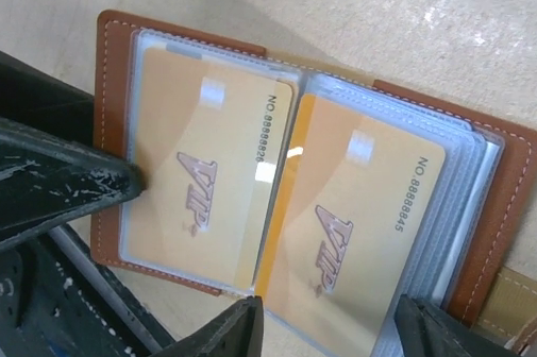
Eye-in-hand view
(1) Is the card holder seen at [122, 26] to the gripper's left or to its right? Reply in plain English.
Solution: Left, I think.
(2) Along the approach axis only, how far from the fingertips to the yellow card marked VIP seen at [335, 256]? Reply in plain English.
Solution: Estimated 13 millimeters.
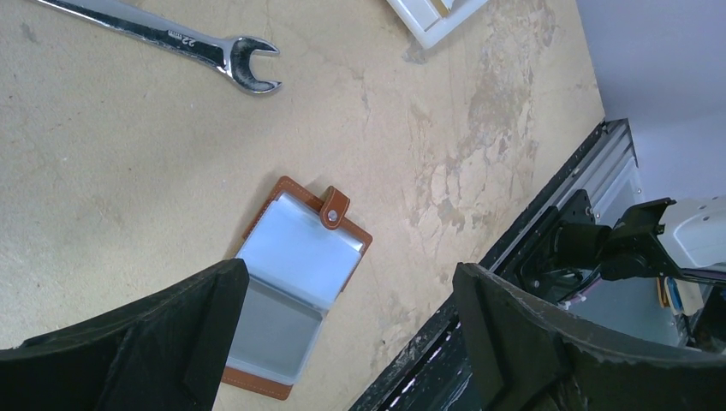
(3) Is the card holder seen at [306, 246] to the gripper's left or to its right? Reply in plain English.
Solution: Left, I think.
(4) Along the approach axis only, how far from the fingertips to the card holder? Reply in plain English.
Solution: Estimated 97 millimeters.
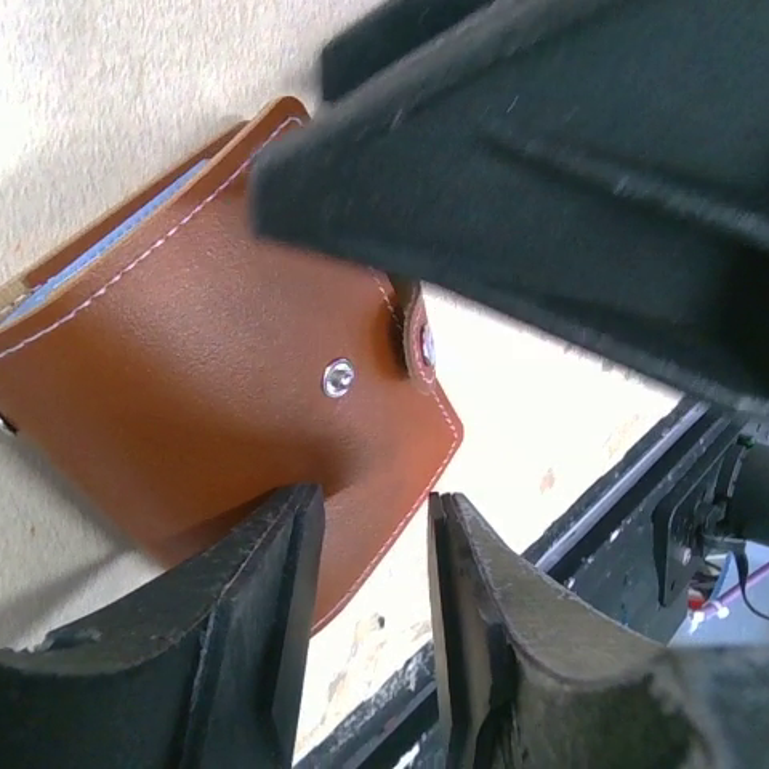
(5) Is the reddish-brown leather card holder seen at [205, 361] to the gripper's left or to its right? Reply in plain English.
Solution: Left, I think.
(6) Along the approach axis only, how far from the fingertips to the reddish-brown leather card holder? Reply in plain English.
Solution: Estimated 10 millimeters.
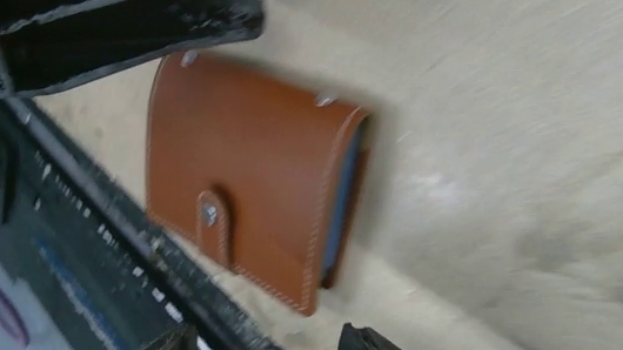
(7) Along the approach axis only, how far from the fingertips to the card holder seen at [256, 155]? Reply in plain English.
Solution: Estimated 63 millimeters.
